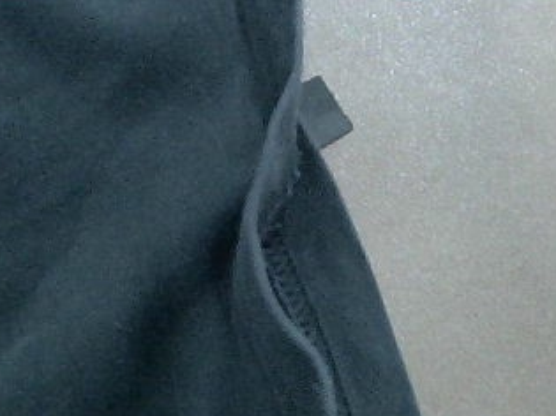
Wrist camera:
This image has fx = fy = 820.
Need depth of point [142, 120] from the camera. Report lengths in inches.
7.1
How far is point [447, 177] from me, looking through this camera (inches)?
7.7
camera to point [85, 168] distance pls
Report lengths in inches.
7.1
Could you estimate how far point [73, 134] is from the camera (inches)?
7.1
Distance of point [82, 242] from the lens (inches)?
6.8
